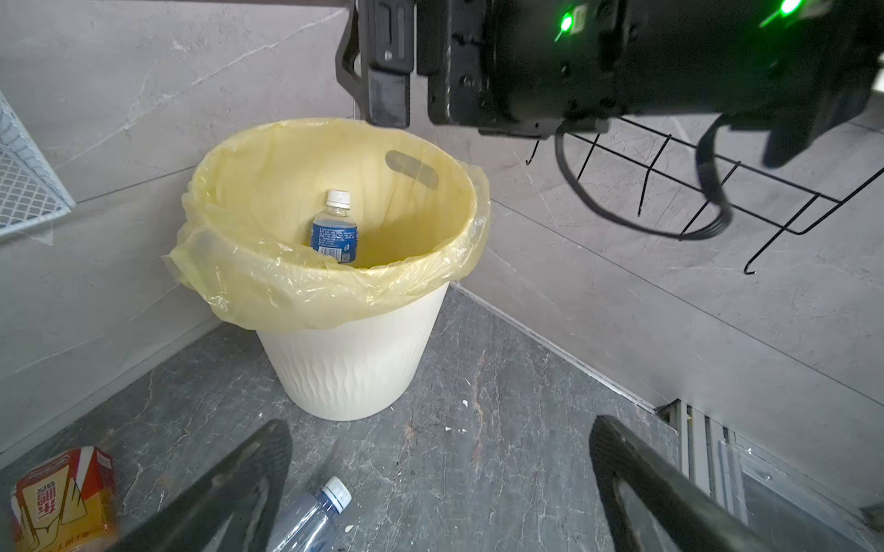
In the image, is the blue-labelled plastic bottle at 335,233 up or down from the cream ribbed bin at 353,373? up
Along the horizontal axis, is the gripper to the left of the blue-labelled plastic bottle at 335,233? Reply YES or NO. NO
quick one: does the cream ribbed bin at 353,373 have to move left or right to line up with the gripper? right
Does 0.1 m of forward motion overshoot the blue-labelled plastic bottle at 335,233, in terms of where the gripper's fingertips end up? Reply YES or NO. NO
